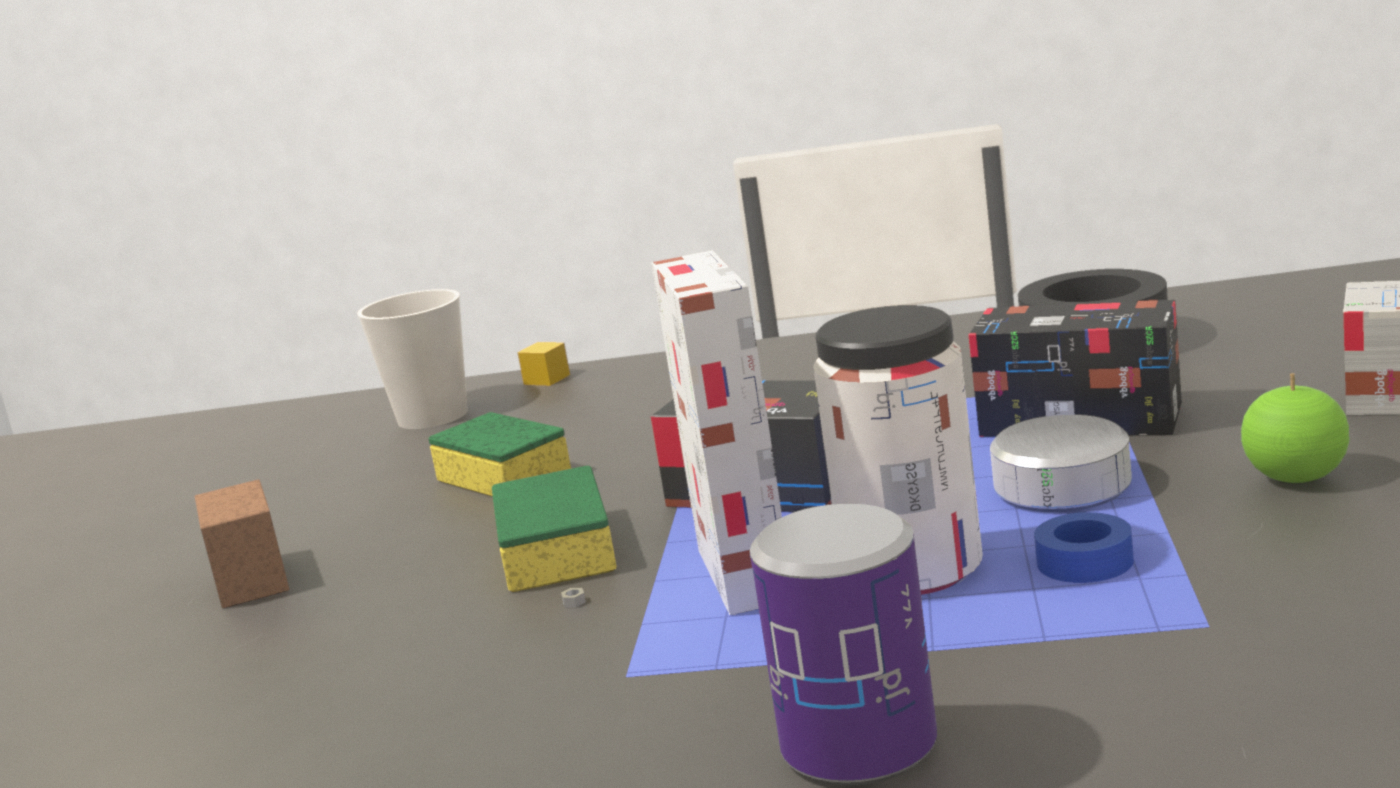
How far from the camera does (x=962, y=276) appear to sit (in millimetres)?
2520

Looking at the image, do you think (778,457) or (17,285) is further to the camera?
(17,285)

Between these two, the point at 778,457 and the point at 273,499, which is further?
the point at 273,499

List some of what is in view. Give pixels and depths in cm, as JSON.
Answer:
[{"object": "nut", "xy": [573, 597], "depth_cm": 94.1}]

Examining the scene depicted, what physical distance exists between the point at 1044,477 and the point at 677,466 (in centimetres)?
24.4

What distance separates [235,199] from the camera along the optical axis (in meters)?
3.828

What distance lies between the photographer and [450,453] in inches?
45.91

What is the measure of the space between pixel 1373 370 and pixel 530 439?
57.3 cm

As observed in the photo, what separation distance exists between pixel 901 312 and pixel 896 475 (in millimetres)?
96

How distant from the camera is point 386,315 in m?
1.356

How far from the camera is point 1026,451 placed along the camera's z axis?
3.201 feet

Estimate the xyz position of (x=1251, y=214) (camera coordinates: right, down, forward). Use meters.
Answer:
(1.234, -0.402, 3.545)

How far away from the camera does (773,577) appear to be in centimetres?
69.4

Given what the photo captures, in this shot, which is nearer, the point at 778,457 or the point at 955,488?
the point at 955,488

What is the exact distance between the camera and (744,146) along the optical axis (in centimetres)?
363.6

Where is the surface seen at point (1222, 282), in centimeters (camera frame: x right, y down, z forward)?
(45.5, -9.7, 138.0)

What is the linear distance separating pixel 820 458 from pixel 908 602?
1.033 feet

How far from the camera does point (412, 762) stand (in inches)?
31.36
